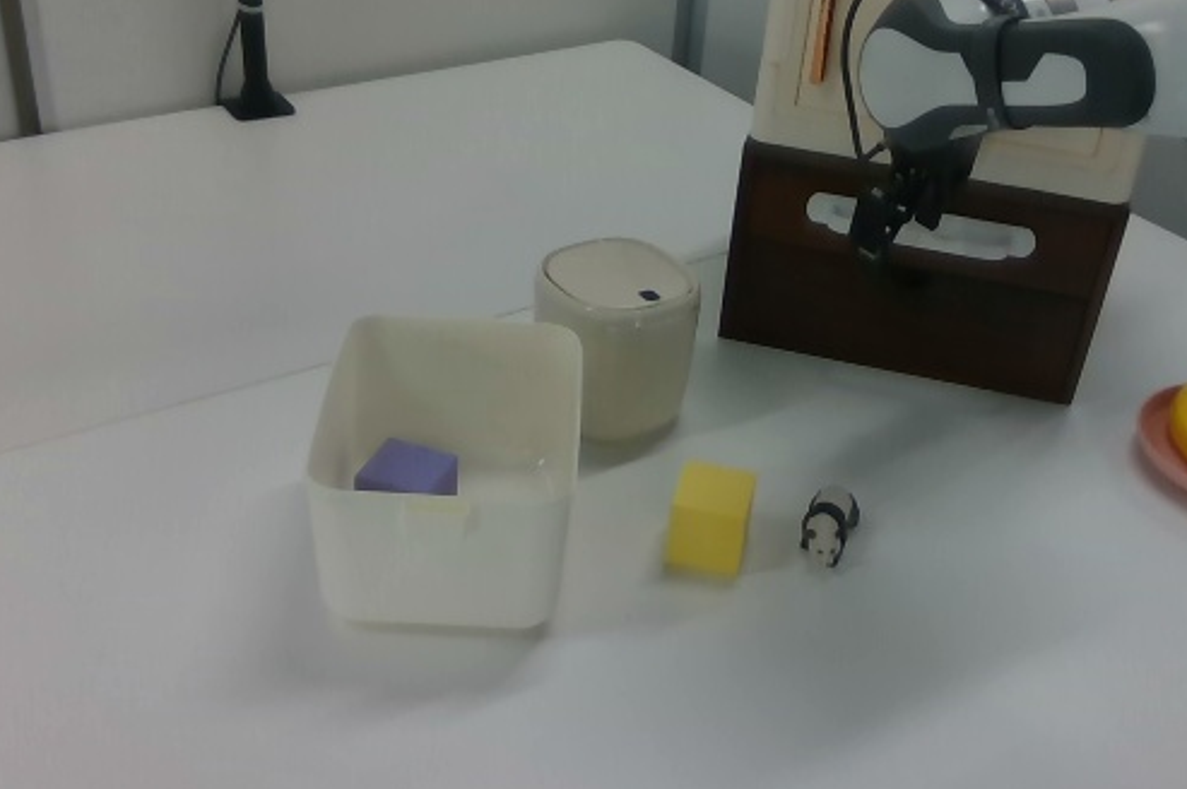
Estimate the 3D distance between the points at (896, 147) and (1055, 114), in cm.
31.4
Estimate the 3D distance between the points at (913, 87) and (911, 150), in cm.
20.9
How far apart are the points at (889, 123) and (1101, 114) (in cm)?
18.5
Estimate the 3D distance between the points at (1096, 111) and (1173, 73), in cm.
4.8
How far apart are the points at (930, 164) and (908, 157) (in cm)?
1.8
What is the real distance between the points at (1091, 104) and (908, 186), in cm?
35.4
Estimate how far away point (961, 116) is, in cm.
92.1
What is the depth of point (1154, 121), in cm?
81.2
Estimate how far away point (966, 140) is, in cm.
113.8
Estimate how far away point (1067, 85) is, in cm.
83.3
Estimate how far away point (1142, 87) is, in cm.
80.1
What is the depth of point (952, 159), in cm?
114.9
